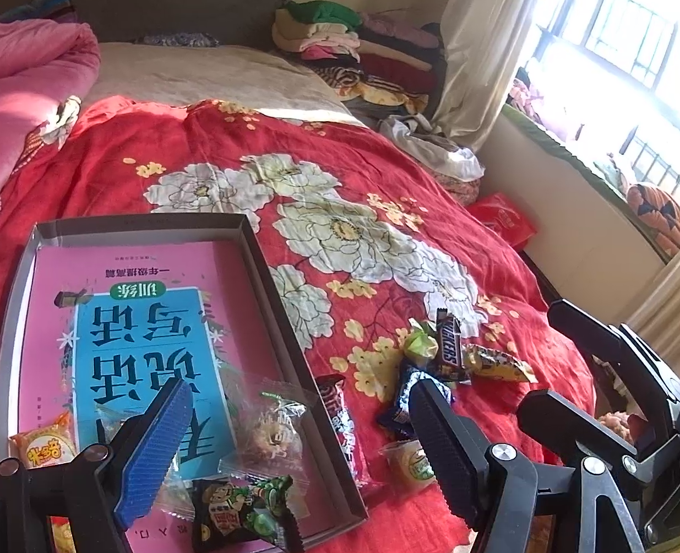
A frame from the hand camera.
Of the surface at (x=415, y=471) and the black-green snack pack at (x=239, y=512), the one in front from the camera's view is the black-green snack pack at (x=239, y=512).
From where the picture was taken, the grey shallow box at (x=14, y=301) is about 173 mm away.
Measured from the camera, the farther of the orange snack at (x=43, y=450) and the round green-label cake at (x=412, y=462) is the round green-label cake.
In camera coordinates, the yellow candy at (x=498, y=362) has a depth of 326 mm.
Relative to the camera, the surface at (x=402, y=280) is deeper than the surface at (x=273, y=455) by 195 mm.
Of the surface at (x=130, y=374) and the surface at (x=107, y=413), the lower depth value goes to the surface at (x=107, y=413).
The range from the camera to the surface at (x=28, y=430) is 139 mm.
